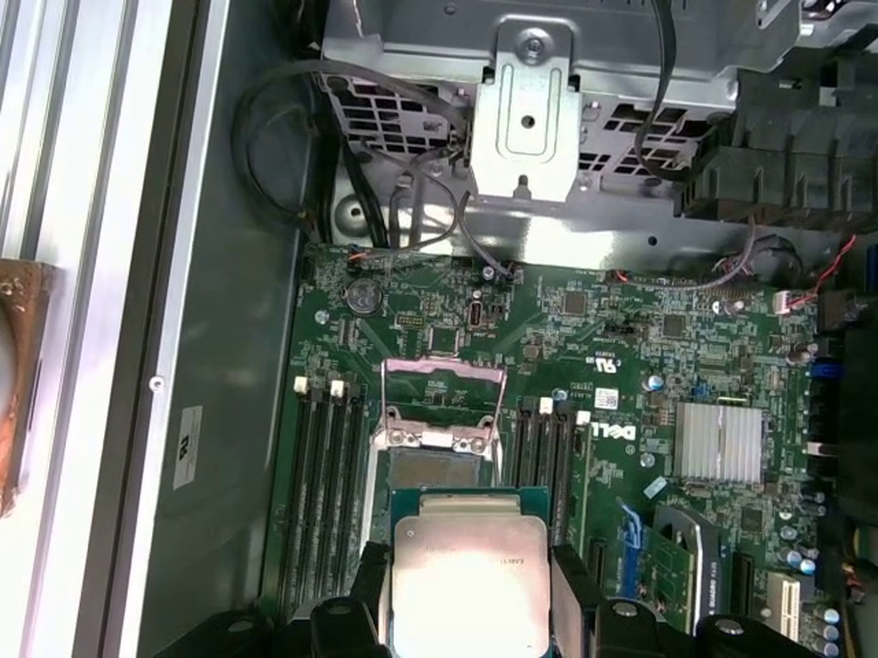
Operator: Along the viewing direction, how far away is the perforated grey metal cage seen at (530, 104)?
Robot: Its depth is about 24.4 cm.
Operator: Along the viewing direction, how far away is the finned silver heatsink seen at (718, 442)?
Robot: Its depth is about 30.0 cm.
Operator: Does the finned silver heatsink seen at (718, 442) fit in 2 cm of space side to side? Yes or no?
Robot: no
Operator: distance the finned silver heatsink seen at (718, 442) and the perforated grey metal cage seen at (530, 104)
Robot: I get 20.7 cm.
